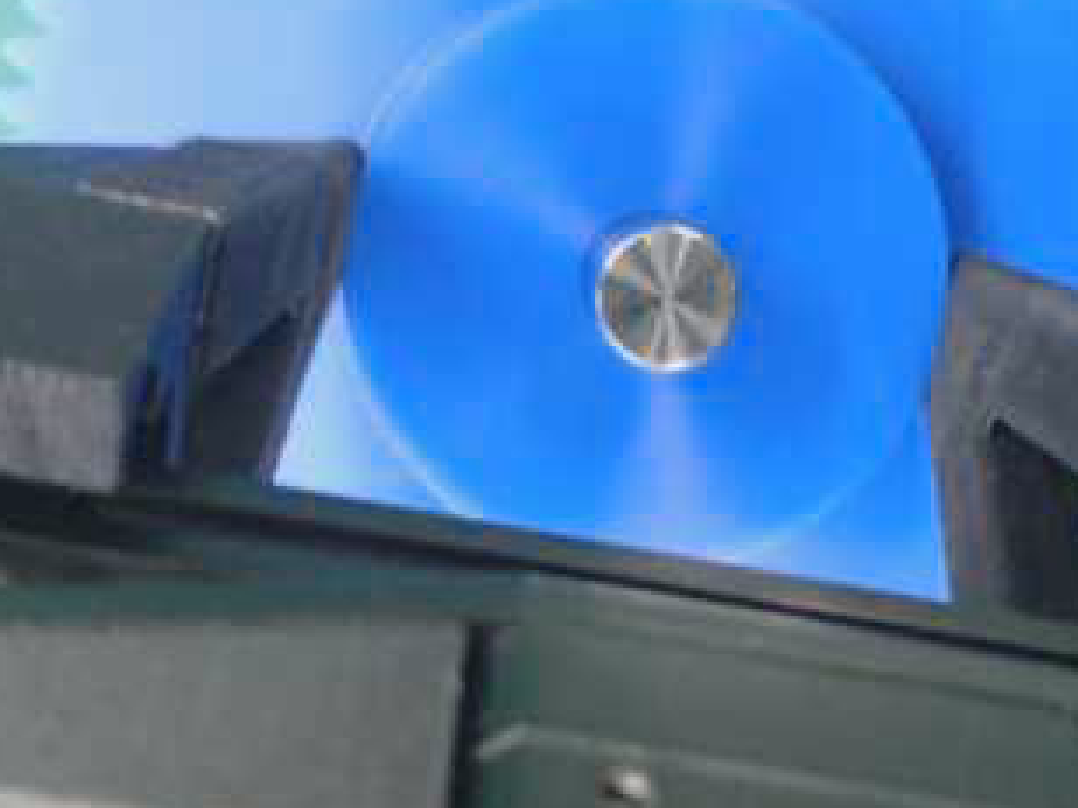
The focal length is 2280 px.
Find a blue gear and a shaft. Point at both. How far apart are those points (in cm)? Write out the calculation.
Blue gear: at (642, 22), depth ≈ 17.8 cm
Shaft: at (666, 299), depth ≈ 18.1 cm
Gap in the image plane ≈ 2.1 cm
Depth gap = 18.1 - 17.8 = 0.3 cm
Straight-line distance = √(gap in the image plane² + depth gap²) = √(2.1² + 0.3²) = 2.1 cm
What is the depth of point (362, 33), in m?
0.179
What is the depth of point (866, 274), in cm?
18.2
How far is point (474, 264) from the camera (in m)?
0.181
